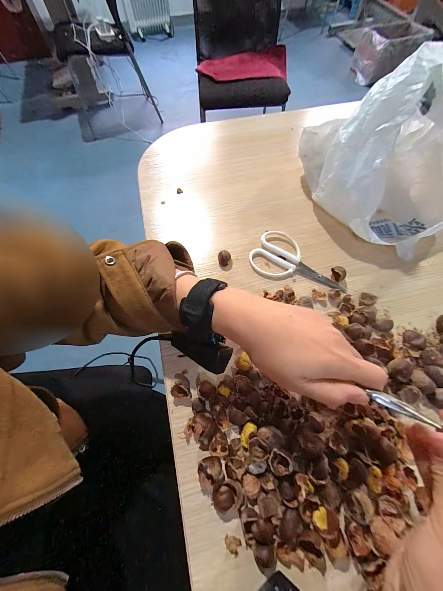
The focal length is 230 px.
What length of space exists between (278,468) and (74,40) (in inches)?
94.32

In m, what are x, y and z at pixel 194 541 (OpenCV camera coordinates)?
(-0.026, 0.236, 0.221)

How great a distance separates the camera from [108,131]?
1.667m

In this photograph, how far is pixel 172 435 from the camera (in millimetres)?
259

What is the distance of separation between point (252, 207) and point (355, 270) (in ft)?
0.645

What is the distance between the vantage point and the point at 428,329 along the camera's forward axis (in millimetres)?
311

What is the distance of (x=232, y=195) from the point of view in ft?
1.361

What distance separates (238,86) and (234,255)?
1181mm

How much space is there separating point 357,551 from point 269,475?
91 millimetres

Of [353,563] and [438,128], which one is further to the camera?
[438,128]

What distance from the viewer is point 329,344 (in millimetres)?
201

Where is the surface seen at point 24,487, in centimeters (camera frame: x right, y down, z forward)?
(-15.6, 15.2, 18.2)

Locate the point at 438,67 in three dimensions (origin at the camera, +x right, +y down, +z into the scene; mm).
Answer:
(290, -305, 307)

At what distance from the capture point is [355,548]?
211 millimetres

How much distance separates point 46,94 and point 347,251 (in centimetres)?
260.6

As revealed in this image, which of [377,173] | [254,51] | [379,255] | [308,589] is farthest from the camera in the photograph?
[254,51]

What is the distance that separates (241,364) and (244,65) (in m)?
1.594

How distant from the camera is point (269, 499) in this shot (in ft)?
0.738

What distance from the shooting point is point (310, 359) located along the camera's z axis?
19.7 cm

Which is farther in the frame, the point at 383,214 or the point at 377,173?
the point at 383,214

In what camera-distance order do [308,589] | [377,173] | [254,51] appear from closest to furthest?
[308,589] < [377,173] < [254,51]

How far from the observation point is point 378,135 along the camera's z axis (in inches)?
11.86

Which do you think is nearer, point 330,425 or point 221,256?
point 330,425
